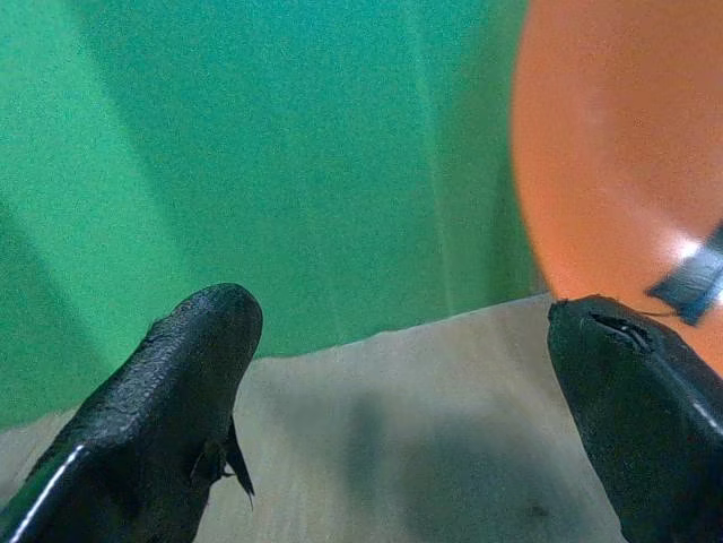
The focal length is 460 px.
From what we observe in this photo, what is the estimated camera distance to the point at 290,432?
29.2 cm

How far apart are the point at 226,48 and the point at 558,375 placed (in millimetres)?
259

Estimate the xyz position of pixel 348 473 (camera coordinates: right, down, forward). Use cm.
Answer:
(-1.0, 11.1, 25.6)

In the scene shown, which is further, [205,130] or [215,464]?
[205,130]

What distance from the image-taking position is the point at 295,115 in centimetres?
29.0

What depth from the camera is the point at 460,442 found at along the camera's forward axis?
25.4 centimetres

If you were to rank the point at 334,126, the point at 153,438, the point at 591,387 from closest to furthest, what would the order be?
the point at 153,438 < the point at 591,387 < the point at 334,126

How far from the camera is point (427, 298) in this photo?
36.5 centimetres

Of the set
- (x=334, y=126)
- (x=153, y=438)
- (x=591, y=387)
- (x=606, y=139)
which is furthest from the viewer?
(x=334, y=126)

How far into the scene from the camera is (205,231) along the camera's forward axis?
0.318 m

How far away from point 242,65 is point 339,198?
102 mm

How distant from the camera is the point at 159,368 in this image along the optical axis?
0.067m

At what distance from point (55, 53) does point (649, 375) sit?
12.67 inches

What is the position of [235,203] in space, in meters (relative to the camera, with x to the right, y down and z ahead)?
(-0.089, -0.047, 0.311)

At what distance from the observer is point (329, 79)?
282 mm

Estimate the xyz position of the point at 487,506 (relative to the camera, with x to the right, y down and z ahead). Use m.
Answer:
(0.058, 0.112, 0.221)

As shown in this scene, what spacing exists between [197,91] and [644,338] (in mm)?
278

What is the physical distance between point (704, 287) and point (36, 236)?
39.3 centimetres

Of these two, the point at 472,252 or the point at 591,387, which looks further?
the point at 472,252

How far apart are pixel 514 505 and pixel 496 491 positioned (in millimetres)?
11

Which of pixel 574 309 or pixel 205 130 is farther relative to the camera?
pixel 205 130

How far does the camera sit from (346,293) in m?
0.353

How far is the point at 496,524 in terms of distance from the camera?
213 millimetres
